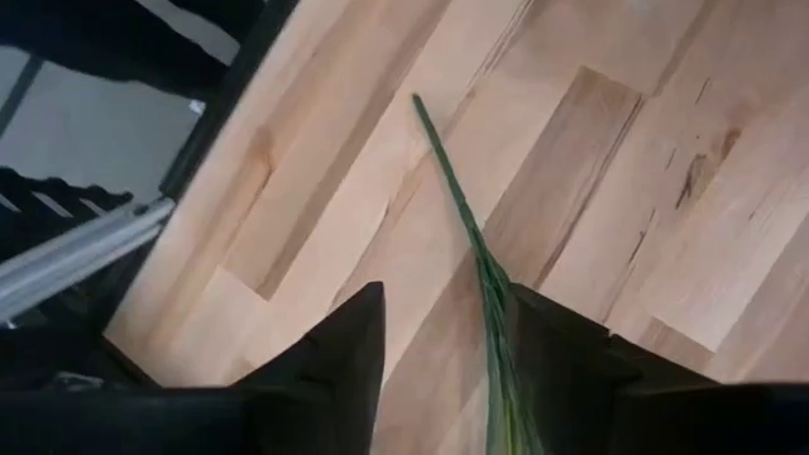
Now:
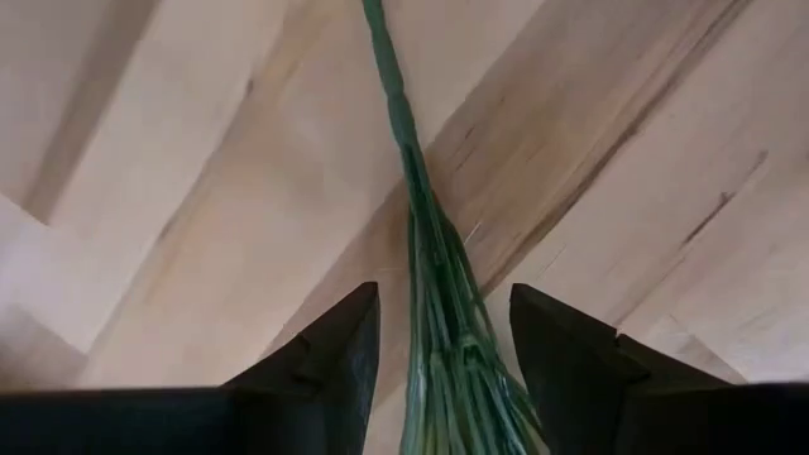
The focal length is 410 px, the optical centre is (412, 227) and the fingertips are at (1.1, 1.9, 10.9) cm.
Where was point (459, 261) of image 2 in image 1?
[501, 284]
